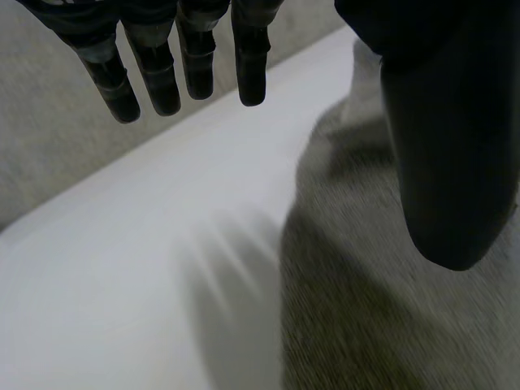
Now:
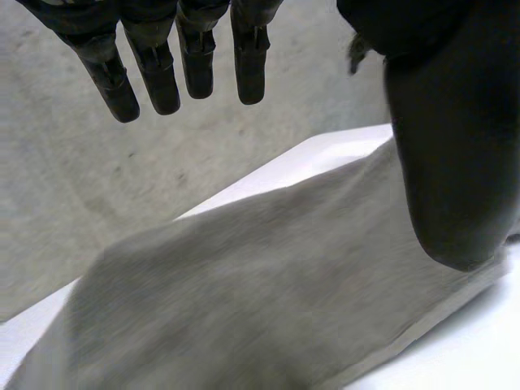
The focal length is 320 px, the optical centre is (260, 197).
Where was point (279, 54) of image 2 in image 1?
out of view
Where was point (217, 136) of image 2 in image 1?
out of view
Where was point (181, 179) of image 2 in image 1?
[289, 22]
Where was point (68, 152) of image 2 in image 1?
out of view
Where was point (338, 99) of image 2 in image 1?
out of view
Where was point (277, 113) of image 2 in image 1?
out of view
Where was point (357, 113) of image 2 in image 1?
out of view
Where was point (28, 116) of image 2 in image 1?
out of view
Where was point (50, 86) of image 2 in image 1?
out of view
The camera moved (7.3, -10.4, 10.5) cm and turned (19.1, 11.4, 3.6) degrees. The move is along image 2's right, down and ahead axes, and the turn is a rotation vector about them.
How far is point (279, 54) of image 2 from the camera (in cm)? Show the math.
Match in image 1: out of view, so can't triangulate
Estimated depth ≈ 88.2 cm
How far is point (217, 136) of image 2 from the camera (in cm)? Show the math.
Match in image 1: out of view, so can't triangulate
Estimated depth ≈ 78.2 cm
